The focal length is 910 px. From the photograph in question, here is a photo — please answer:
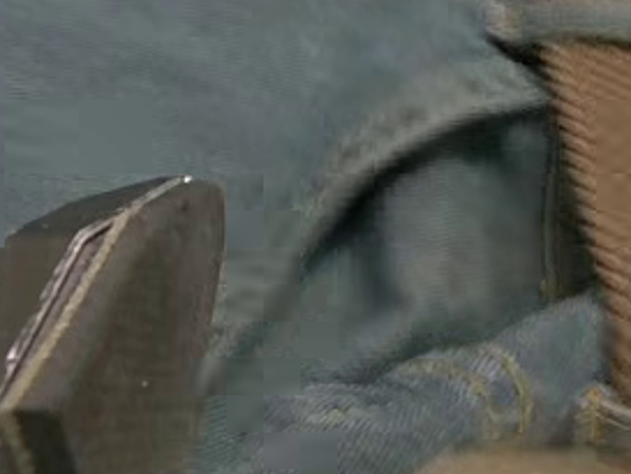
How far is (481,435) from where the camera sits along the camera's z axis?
0.497ft

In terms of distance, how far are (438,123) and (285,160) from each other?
0.106 feet

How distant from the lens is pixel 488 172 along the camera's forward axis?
0.19 metres

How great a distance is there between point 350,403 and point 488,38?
0.304 ft

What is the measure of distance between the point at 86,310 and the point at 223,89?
128 mm

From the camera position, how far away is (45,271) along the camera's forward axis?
7.3cm

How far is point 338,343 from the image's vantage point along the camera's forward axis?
6.43 inches

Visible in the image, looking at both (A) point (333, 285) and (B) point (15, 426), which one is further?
(A) point (333, 285)

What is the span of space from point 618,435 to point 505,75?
0.09 m

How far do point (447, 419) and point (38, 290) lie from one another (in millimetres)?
97

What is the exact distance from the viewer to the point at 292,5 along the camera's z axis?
0.20 meters

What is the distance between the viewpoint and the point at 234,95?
0.19 metres

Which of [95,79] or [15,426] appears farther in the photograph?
[95,79]

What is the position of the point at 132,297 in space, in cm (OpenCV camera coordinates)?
(-1.4, 0.5, 7.5)

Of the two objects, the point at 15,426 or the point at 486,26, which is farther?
the point at 486,26

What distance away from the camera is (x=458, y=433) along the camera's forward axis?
0.15 metres

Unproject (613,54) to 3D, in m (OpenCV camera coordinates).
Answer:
(0.064, -0.040, 0.190)

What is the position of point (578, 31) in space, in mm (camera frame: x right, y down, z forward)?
(57, -45, 192)

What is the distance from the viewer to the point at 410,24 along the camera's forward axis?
0.20 m

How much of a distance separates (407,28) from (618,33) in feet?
0.15

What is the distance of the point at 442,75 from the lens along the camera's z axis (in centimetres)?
19.7
